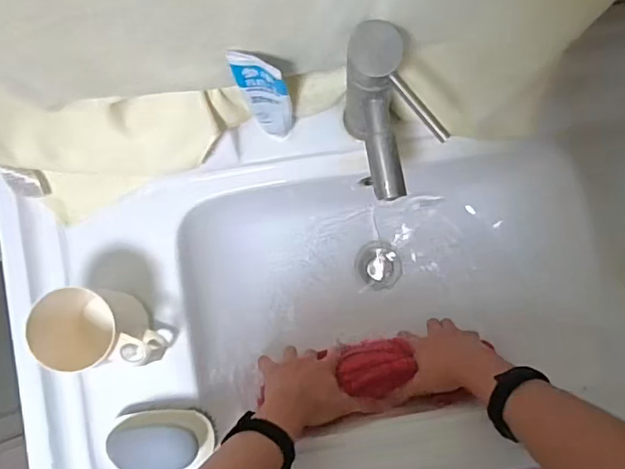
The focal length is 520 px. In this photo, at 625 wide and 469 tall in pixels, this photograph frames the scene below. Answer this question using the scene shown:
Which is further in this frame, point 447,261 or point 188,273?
point 447,261

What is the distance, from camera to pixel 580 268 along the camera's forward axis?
0.607 meters

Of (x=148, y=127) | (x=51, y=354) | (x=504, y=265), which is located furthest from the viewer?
(x=504, y=265)

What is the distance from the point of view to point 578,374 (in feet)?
1.949

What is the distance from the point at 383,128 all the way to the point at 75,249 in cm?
37.1

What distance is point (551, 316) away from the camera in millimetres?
626

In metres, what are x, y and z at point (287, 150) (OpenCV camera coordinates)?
(-0.027, -0.096, 0.622)

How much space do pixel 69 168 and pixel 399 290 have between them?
1.386ft

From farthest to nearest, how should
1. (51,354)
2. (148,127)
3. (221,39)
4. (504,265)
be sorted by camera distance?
(504,265)
(148,127)
(51,354)
(221,39)

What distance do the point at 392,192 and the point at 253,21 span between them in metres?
0.184

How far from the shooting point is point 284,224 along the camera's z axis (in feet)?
2.337

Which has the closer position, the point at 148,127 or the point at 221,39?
the point at 221,39

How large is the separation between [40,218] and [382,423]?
17.69 inches

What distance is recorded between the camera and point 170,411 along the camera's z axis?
56.5cm

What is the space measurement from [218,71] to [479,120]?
0.275 m

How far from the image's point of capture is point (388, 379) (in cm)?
60.7

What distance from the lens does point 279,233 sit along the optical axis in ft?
2.327

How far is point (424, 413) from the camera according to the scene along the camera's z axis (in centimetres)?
59.3

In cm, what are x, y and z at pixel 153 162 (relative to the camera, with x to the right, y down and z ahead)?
(-17.0, -7.7, 59.7)

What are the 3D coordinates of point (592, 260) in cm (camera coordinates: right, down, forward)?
(33.7, 3.1, 60.0)

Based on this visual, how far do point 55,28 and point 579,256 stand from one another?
56.7 centimetres

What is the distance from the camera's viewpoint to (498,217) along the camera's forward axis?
66.2 centimetres

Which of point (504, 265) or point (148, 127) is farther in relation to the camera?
point (504, 265)
